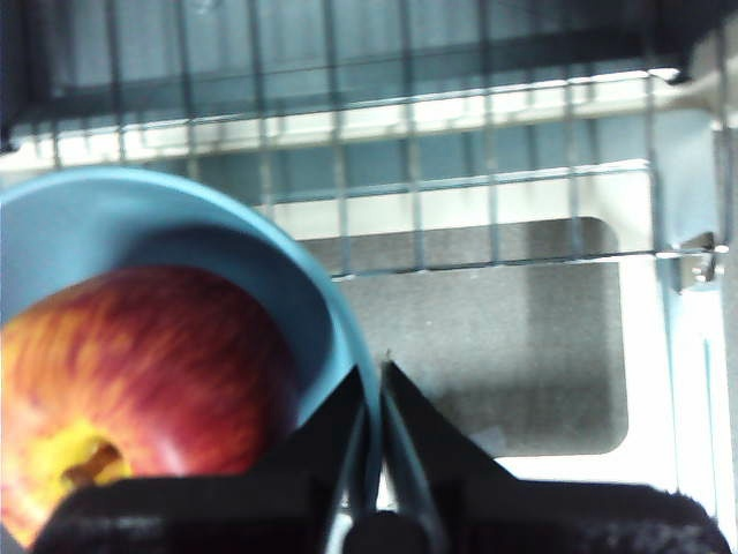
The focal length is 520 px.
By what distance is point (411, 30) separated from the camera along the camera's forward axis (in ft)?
0.759

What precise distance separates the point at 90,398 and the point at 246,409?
0.031 m

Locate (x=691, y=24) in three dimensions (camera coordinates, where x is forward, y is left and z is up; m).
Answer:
(0.186, -0.112, 0.089)

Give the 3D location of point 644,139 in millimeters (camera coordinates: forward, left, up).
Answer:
(225, -115, 59)

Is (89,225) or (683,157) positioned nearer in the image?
(89,225)

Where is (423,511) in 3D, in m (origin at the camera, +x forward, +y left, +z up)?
(0.077, -0.007, -0.035)

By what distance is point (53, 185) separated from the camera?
0.402 feet

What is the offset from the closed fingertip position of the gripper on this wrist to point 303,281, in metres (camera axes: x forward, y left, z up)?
(0.010, 0.020, 0.024)

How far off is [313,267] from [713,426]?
0.213m

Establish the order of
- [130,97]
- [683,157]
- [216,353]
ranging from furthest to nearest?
[130,97], [683,157], [216,353]

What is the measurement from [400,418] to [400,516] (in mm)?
29

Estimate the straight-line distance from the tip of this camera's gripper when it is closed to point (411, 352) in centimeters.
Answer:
11.2

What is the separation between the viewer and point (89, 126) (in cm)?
24.9

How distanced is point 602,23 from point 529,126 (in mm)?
49

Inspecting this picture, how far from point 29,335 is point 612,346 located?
0.716ft

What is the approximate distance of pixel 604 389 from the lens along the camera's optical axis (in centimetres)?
23.5

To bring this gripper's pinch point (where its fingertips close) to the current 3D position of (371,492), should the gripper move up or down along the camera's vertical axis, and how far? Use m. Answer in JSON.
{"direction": "down", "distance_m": 0.020}

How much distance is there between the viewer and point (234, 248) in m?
0.142

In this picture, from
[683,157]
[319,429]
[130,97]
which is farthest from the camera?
[130,97]

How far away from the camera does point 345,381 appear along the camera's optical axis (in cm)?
11.6

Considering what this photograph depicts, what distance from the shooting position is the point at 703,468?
0.231 m

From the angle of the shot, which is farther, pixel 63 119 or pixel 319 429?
pixel 63 119

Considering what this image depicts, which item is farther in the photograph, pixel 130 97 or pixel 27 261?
pixel 130 97

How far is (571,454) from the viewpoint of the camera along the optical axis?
0.237 meters

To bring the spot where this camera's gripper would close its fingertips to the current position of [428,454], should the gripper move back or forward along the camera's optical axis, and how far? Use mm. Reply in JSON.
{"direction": "back", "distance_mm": 47}

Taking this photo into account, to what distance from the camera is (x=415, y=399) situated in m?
0.108

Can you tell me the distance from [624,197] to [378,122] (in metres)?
0.114
